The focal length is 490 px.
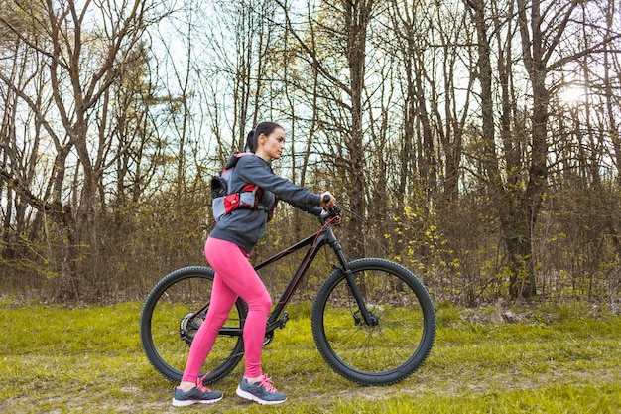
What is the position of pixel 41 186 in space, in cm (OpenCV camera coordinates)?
(-1091, -84, 1972)

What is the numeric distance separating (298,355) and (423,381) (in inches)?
49.9

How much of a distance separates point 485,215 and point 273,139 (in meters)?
5.23

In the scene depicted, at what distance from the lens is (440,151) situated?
28.8ft

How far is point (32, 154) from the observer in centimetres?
1861

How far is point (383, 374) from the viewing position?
345 cm

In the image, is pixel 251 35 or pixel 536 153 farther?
pixel 251 35

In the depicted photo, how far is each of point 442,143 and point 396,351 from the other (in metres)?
6.11

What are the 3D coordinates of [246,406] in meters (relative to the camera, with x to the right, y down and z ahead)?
(-0.42, 1.31, 3.19)

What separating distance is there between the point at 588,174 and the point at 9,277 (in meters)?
14.2

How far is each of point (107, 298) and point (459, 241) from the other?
7.64 metres

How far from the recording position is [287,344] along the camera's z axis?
5.94m

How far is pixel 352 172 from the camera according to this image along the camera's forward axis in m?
8.54

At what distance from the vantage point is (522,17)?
7.90 m

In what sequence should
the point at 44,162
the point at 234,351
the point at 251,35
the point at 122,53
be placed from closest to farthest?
the point at 234,351 → the point at 251,35 → the point at 122,53 → the point at 44,162

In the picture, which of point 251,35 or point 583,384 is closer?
point 583,384

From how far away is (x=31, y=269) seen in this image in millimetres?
11461

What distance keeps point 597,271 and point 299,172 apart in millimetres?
5436

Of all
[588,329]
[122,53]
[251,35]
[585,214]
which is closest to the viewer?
[588,329]

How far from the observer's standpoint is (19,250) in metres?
12.1

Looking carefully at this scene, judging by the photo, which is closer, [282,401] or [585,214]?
[282,401]

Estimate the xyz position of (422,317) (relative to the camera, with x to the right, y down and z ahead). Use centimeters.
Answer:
(83, 82, 361)

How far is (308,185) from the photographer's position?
32.2ft
